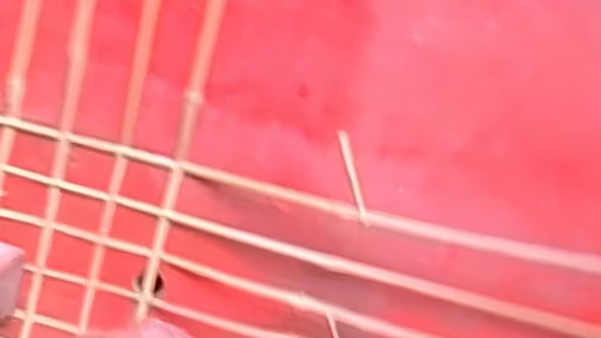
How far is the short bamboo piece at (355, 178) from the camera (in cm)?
55.1
